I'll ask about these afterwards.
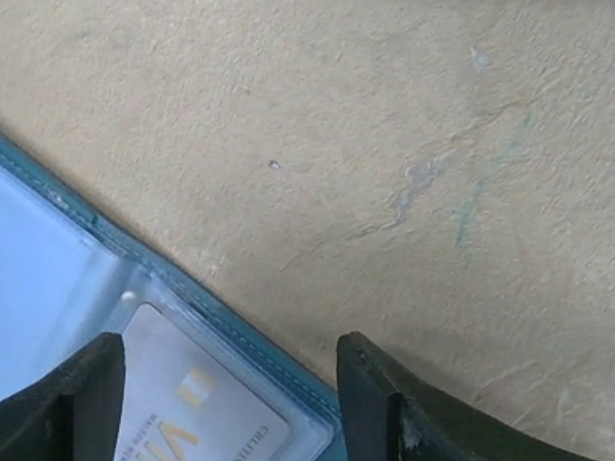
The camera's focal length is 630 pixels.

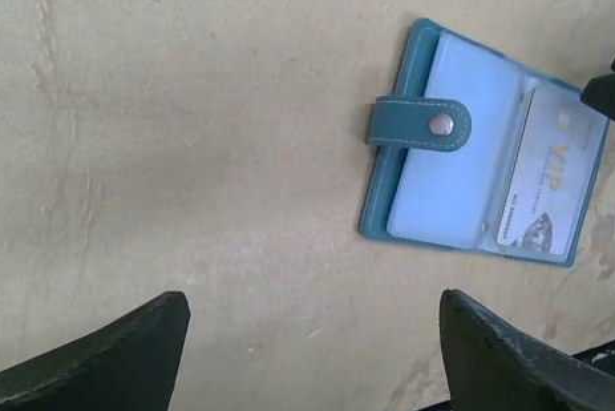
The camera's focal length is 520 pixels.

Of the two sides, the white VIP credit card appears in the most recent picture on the right.
